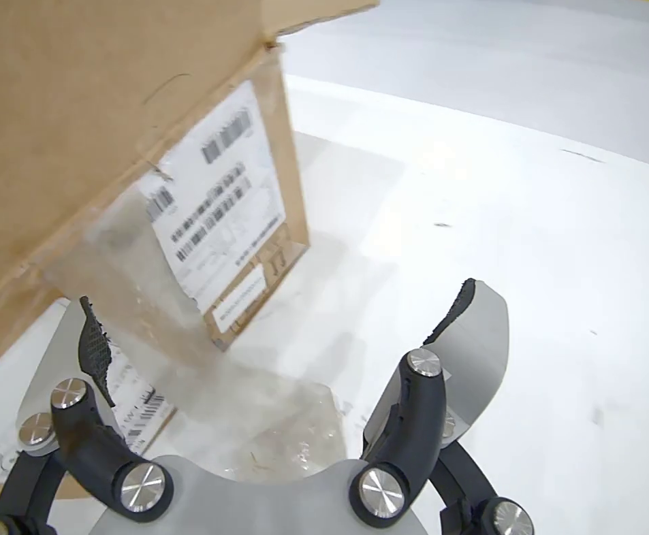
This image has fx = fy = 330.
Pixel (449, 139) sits 33.4 cm from the camera.
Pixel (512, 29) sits 168.9 cm from the camera.
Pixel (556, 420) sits 20.0 cm from the camera.
